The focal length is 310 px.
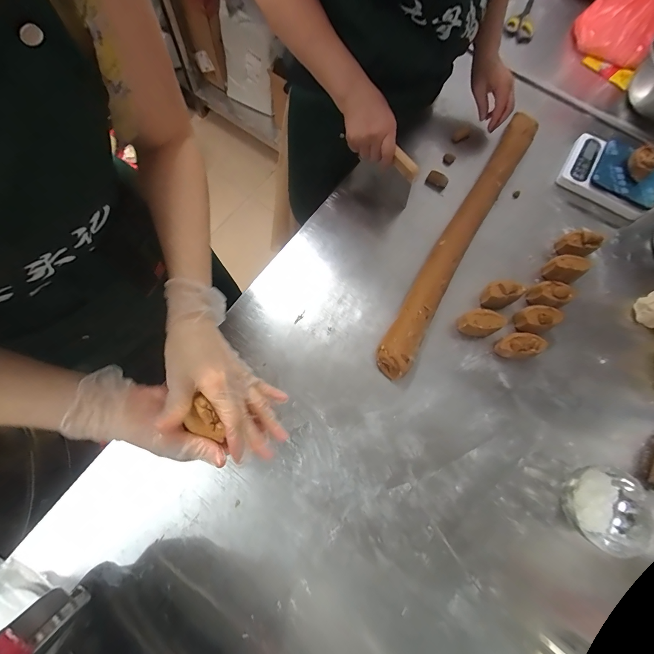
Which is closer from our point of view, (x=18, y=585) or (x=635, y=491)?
(x=18, y=585)

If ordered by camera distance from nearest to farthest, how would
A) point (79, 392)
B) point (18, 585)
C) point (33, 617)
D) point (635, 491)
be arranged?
point (79, 392) < point (33, 617) < point (18, 585) < point (635, 491)

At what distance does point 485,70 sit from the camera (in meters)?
0.62

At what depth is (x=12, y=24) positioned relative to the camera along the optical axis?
0.16 meters

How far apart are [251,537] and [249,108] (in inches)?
68.41

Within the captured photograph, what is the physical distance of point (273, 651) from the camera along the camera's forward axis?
689 millimetres

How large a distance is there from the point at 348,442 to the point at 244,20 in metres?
1.63

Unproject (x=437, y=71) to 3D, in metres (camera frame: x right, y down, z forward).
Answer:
(0.187, -0.439, 0.545)

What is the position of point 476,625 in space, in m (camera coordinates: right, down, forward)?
(0.201, 0.408, 0.435)

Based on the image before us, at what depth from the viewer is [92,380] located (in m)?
0.31

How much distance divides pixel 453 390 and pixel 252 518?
1.224 feet

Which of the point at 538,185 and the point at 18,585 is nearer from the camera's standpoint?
the point at 18,585

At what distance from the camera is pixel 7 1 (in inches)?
5.99

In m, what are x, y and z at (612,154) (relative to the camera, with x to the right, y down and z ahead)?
(0.575, -0.350, 0.661)

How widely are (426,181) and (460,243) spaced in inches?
7.20

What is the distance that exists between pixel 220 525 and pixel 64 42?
0.53 m

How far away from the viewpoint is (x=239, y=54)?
1.32 m

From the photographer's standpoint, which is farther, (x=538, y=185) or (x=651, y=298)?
(x=538, y=185)

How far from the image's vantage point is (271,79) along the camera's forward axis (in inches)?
52.30

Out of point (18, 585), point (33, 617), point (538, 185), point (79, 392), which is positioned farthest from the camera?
point (538, 185)

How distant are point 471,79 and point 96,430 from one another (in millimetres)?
876

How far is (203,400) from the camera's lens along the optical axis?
0.30m

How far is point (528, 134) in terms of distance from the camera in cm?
65.3
